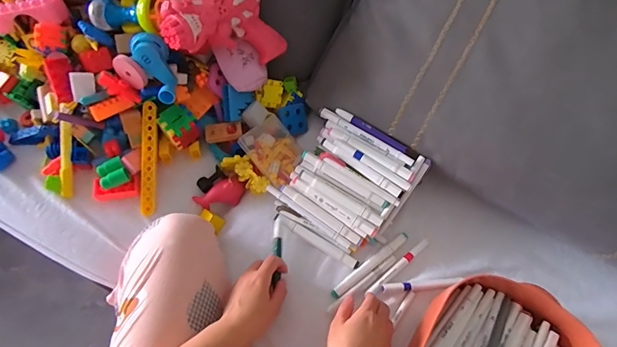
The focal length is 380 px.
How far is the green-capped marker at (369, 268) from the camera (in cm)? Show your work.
Edge pixels: (331, 296), (406, 234)
Physical span across the line of sight ≈ 15.0 cm
Apparent span = √((406 - 331)² + (296 - 234)²) = 97 px
Distance = focal length · physical span / apparent span = 380 · 15.0 / 97 = 58.8 cm
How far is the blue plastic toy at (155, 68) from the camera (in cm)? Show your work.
Edge pixels: (132, 37), (174, 102)
Physical span across the line of sight ≈ 11.8 cm
Apparent span = √((174 - 132)² + (102 - 37)²) = 77 px
Distance = focal length · physical span / apparent span = 380 · 11.8 / 77 = 58.2 cm
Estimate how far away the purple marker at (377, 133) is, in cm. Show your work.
Edge pixels: (338, 108), (414, 161)
Physical span across the line of sight ≈ 14.7 cm
Apparent span = √((414 - 338)² + (161 - 108)²) = 93 px
Distance = focal length · physical span / apparent span = 380 · 14.7 / 93 = 60.1 cm
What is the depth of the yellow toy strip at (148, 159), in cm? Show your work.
Edge pixels: (150, 100), (147, 217)
Physical span across the line of sight ≈ 18.6 cm
Apparent span = √((150 - 147)² + (217 - 100)²) = 117 px
Distance = focal length · physical span / apparent span = 380 · 18.6 / 117 = 60.4 cm
